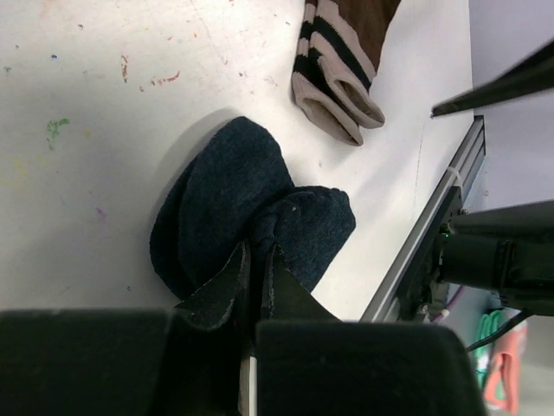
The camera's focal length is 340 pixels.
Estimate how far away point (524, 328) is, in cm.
66.9
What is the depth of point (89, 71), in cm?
10.8
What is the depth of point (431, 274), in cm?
36.0
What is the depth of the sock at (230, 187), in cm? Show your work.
Actual size ≈ 8.0 cm
Edges: (156, 272), (273, 139)
Size in the image = √((273 − 156)² + (272 − 139)²) = 177 px
Depth = focal length × actual size ÷ size in the image = 340 × 8.0 ÷ 177 = 15.4 cm
